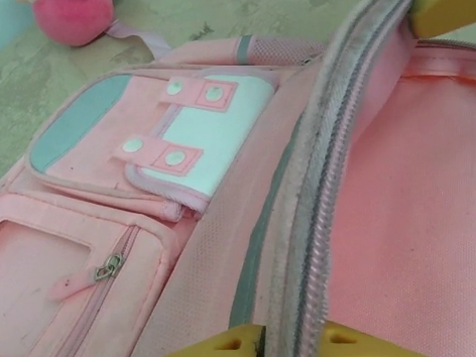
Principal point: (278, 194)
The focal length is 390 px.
**Question:** State the position of the pink buckle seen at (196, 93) relative to the fingertips of the gripper as x, y, z values in inches, with the camera axes being x right, y down, z forward.
**Answer:** (-2.3, -4.1, 7.0)

